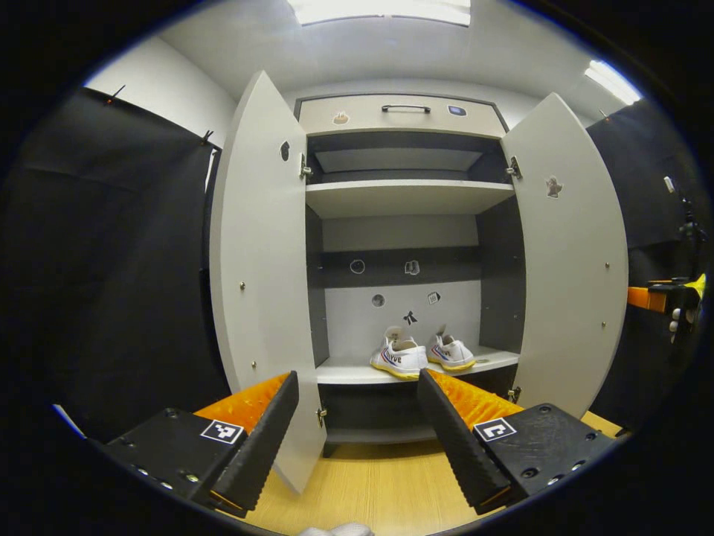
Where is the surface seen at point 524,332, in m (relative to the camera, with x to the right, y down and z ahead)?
(0.368, 0.160, 0.410)

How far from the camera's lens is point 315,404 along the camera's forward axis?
428mm

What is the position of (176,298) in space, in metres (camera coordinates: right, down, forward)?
(-0.748, 0.140, 0.769)

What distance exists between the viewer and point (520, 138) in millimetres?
345

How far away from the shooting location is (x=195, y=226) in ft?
2.97

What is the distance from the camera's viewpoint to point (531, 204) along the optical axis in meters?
0.38

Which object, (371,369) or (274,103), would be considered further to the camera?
(371,369)

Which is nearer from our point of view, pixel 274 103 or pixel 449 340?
pixel 274 103

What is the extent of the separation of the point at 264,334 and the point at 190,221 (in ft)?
3.10

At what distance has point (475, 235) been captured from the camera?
703 millimetres

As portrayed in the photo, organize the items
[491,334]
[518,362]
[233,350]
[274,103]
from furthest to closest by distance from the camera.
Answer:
[491,334], [518,362], [274,103], [233,350]

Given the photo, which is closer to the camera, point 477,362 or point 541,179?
point 541,179

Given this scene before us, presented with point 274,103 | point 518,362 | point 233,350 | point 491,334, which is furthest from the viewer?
point 491,334

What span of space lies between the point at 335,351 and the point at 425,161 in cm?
71.9

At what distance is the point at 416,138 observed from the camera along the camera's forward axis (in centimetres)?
48.4

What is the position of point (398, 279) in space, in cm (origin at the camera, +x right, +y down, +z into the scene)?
(12.4, 3.9, 70.8)

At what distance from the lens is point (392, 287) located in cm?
70.7

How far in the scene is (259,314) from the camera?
0.26m

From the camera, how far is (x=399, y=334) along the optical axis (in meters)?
0.54

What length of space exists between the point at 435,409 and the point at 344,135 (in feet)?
1.89

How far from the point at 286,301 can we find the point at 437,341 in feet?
1.13

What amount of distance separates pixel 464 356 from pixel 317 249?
0.47 meters

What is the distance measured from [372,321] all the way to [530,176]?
614 millimetres
